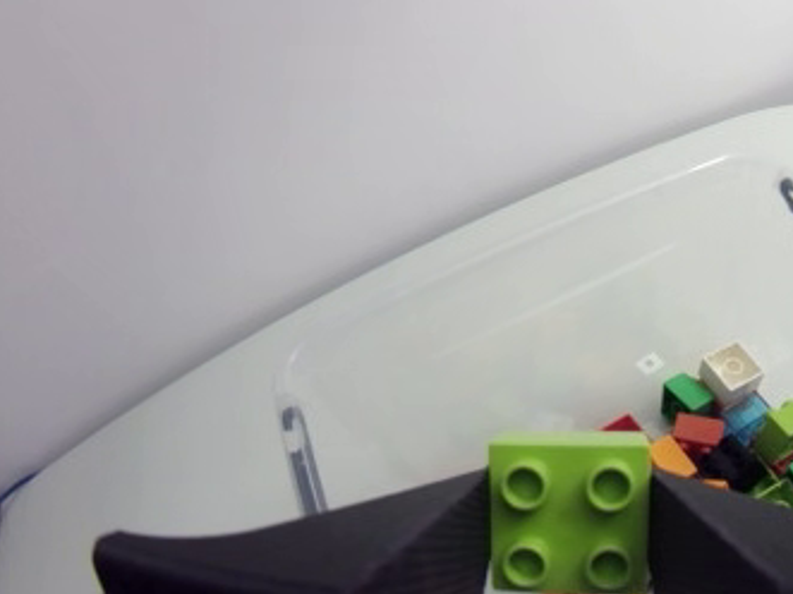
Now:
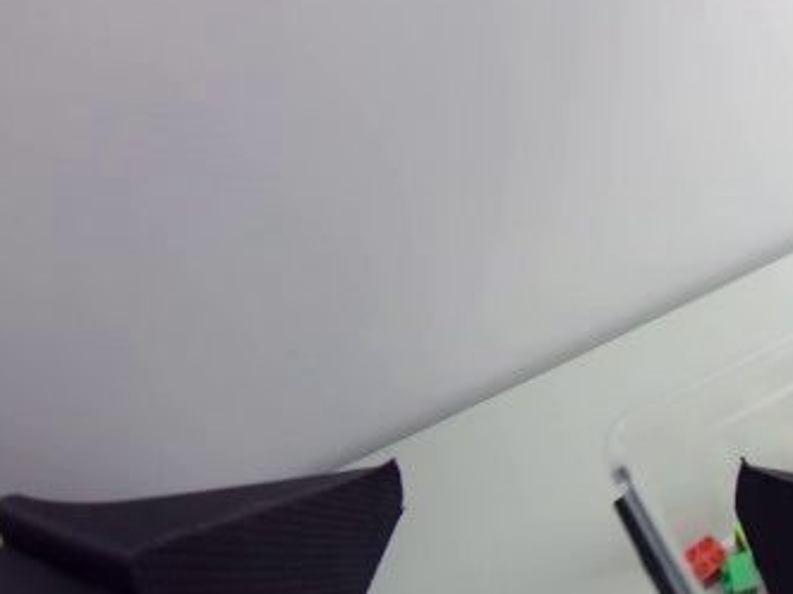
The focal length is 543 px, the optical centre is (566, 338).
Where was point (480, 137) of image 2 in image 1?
[239, 21]
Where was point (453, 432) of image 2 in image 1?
[227, 368]
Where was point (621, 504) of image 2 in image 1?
[297, 460]
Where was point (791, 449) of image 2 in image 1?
[591, 381]
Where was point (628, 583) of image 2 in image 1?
hidden
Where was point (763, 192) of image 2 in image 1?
[593, 86]
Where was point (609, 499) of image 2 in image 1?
[375, 445]
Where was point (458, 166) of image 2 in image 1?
[215, 56]
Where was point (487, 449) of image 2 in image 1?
[256, 386]
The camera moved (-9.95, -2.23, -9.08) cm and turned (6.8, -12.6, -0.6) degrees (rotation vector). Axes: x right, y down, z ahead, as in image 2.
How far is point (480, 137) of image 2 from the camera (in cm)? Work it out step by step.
Same point in image 1: (239, 21)
Lens distortion: too large to triangulate
Depth by eye ≈ 49.8 cm
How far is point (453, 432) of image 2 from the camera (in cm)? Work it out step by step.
Same point in image 1: (227, 368)
Lens distortion: too large to triangulate
Depth by eye ≈ 61.7 cm
